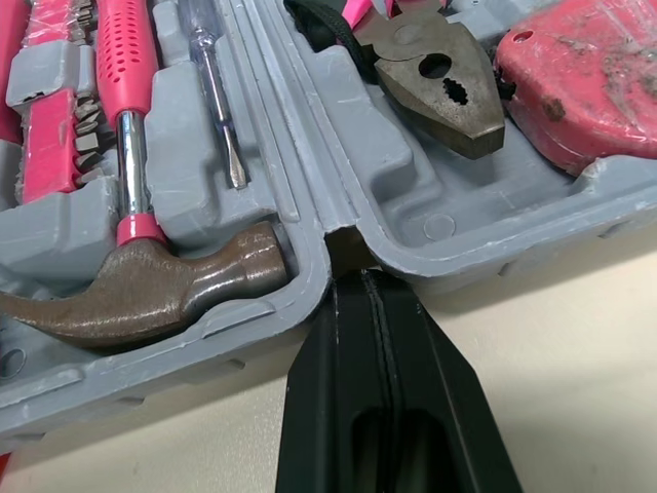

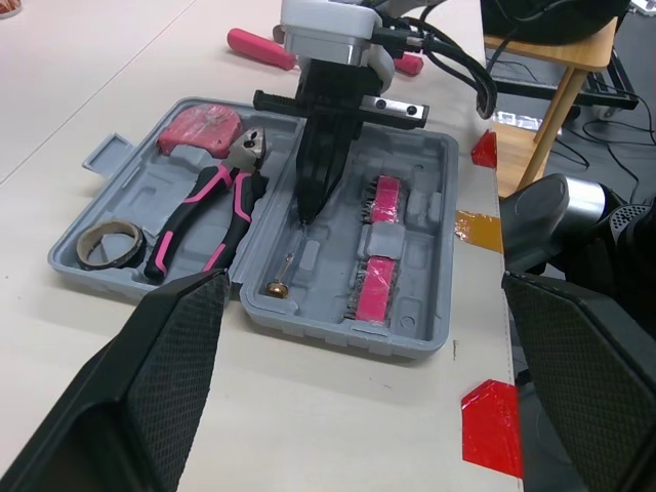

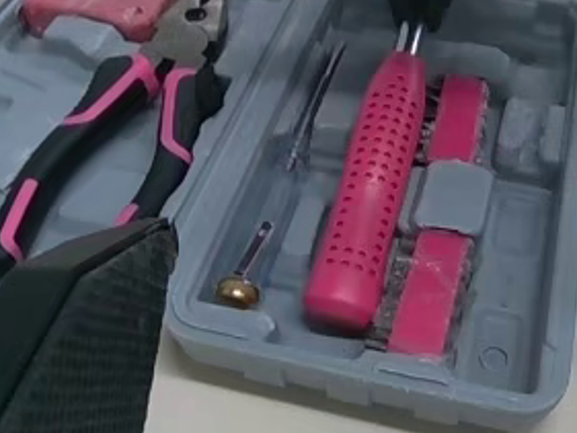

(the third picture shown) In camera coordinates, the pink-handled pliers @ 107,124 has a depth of 30.0 centimeters.
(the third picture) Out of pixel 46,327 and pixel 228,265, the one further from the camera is pixel 228,265.
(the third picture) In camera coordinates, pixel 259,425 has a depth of 24.0 centimeters.
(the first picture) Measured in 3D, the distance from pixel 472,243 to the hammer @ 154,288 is 6.7 centimeters.
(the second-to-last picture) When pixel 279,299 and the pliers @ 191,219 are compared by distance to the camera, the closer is pixel 279,299.
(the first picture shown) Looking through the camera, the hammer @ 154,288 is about 8.7 centimeters away.
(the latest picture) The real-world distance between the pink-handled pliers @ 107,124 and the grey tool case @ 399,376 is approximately 14.2 centimeters.
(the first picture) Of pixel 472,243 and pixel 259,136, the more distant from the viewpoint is pixel 259,136.
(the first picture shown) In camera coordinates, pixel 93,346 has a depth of 9.0 centimeters.
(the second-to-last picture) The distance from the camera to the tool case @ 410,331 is 23.5 centimeters.
